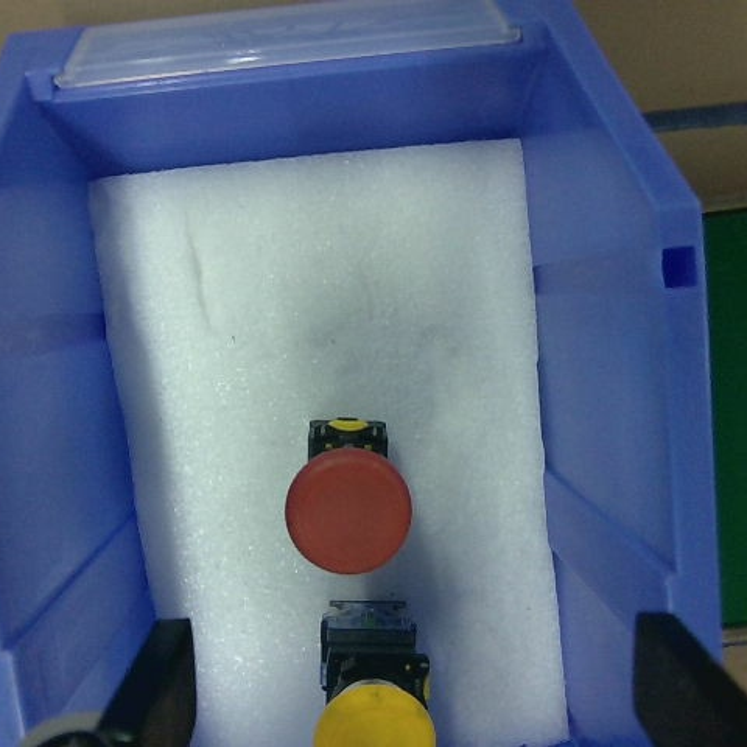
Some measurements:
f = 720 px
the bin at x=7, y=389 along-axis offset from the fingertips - 5.3 centimetres
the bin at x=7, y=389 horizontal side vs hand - left
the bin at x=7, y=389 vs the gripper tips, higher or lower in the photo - higher
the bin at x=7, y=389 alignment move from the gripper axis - left: 11.3 centimetres, then up: 4.8 centimetres
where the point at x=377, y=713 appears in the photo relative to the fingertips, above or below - below
